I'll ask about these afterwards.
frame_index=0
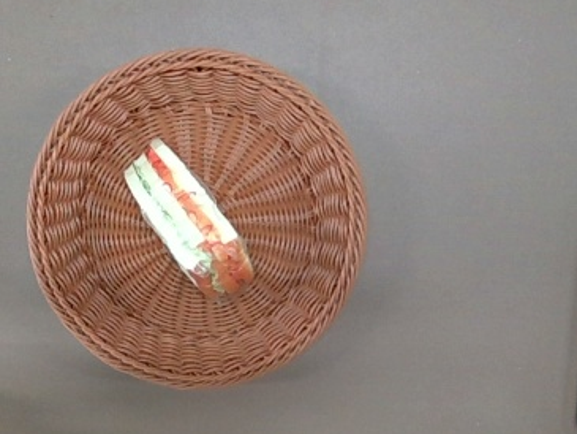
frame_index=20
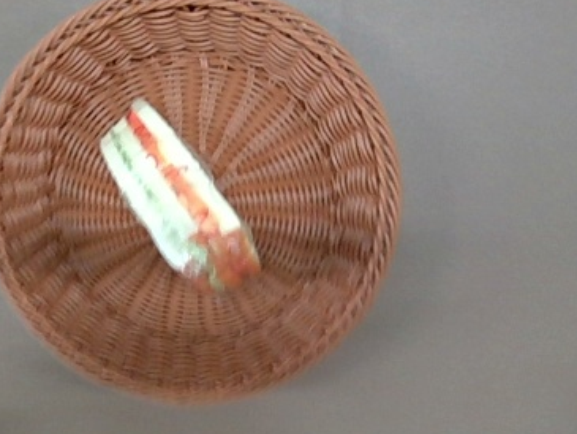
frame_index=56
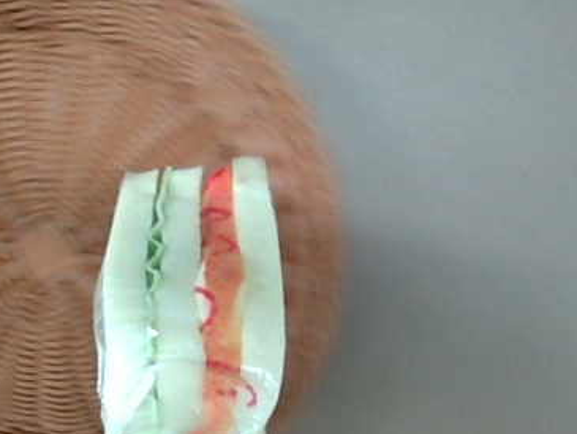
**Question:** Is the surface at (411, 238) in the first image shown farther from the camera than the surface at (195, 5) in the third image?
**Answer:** Yes.

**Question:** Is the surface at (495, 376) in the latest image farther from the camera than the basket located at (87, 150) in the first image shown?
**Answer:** No.

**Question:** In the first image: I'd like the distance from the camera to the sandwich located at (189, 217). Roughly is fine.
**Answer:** 48 centimetres.

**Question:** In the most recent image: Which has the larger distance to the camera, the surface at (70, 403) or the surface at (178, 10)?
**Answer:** The surface at (70, 403).

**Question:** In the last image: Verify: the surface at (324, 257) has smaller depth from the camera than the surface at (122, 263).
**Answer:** No.

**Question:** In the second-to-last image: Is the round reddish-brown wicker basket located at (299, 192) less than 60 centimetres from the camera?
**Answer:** Yes.

